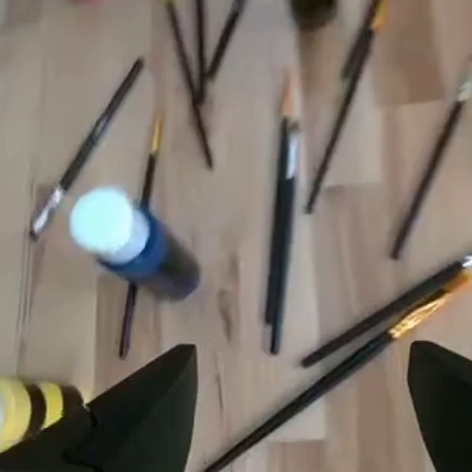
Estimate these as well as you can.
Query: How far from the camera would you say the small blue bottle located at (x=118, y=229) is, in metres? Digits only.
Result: 0.201
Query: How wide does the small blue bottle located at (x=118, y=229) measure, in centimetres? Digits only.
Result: 3.0
